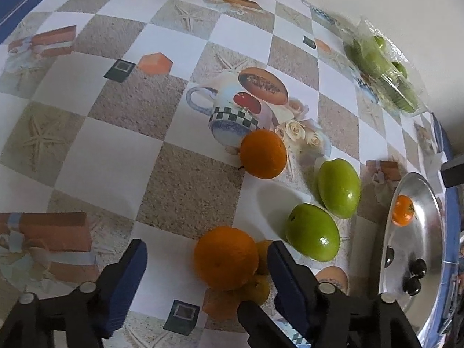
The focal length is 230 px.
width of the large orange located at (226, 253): 0.040m
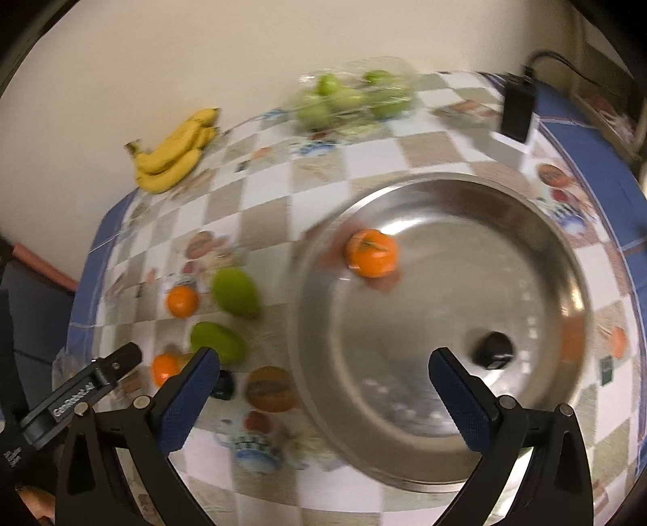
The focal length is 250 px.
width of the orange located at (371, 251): 0.041m
